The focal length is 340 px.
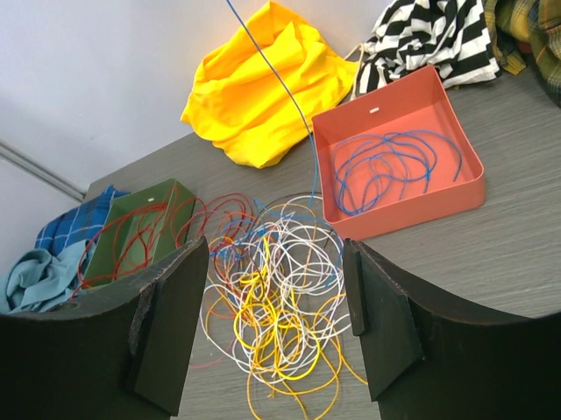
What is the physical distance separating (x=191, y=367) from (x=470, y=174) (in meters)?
0.451

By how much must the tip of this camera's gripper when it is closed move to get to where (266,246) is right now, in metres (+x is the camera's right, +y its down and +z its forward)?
(-0.020, 0.034, 0.338)

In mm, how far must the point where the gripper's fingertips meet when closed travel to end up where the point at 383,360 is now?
65

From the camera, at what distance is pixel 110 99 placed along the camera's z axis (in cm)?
75.1

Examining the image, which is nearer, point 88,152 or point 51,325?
point 51,325

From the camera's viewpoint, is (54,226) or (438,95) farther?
(54,226)

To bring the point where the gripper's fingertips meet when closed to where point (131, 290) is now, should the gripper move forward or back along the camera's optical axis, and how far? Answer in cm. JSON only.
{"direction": "back", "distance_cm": 6.2}

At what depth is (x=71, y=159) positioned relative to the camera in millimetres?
901

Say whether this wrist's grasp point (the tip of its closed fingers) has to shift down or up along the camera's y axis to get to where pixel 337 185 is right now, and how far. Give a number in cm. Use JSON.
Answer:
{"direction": "up", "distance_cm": 5.4}

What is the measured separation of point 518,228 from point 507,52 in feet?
0.854

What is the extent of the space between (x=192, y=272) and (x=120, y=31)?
67.5 cm

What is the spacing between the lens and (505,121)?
0.437 metres

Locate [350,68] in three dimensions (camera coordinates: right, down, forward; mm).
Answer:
(125, -259, 626)

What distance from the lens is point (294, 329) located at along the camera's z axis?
423mm

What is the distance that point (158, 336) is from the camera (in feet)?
0.304

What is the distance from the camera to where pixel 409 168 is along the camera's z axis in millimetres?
470

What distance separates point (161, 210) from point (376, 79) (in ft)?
1.589

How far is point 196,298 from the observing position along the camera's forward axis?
0.435 feet

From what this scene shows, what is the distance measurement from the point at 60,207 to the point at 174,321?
1.015 m

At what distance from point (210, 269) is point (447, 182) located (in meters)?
0.374

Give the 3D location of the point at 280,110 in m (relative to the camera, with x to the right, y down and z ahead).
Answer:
(-0.003, -0.174, 0.604)

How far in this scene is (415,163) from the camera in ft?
1.539

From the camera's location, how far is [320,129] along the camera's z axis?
1.780 ft

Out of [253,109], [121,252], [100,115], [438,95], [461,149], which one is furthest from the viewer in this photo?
[100,115]

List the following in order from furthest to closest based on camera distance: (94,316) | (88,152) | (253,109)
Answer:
(88,152)
(253,109)
(94,316)

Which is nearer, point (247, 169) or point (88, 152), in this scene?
point (247, 169)

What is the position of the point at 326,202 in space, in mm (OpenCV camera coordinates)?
(58, -9, 448)
